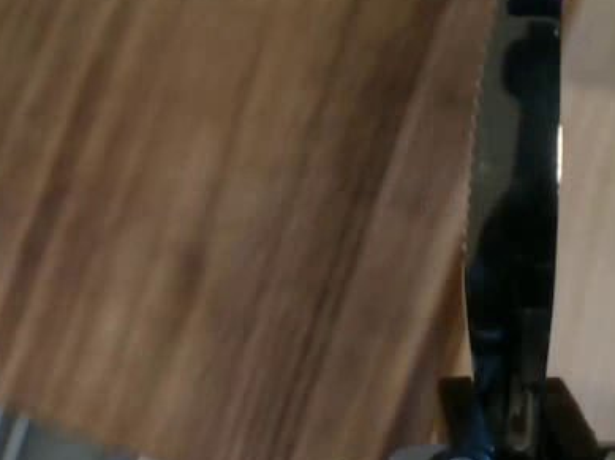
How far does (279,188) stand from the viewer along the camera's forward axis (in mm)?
417

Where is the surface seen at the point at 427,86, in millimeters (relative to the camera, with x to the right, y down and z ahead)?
(50, -60, 403)

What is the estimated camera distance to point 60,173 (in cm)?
46.1

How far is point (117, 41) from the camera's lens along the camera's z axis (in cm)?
47.0

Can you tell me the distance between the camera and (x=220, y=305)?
41.2 cm

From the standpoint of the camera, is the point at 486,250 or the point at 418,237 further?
the point at 418,237

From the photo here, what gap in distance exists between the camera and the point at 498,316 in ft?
0.512

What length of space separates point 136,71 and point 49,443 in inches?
10.11

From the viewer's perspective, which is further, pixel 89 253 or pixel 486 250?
pixel 89 253

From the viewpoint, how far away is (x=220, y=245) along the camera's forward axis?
42.0cm

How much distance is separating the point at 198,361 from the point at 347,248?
0.081m

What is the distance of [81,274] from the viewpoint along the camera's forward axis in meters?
0.442

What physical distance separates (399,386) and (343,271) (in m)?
0.054

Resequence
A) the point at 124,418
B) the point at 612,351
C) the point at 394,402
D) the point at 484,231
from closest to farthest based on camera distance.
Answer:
the point at 484,231 → the point at 394,402 → the point at 124,418 → the point at 612,351

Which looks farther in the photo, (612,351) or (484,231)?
(612,351)

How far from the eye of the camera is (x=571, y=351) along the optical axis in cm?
46.1

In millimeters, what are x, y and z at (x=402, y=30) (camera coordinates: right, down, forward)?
(41, -86, 414)

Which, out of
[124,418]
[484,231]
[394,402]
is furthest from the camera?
[124,418]

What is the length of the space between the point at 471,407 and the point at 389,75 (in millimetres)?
265

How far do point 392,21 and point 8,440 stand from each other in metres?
0.366

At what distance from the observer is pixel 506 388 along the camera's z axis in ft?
0.527

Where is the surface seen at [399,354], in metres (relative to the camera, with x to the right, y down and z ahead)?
(0.036, 0.050, 0.376)

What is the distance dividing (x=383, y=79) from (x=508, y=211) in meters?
0.269
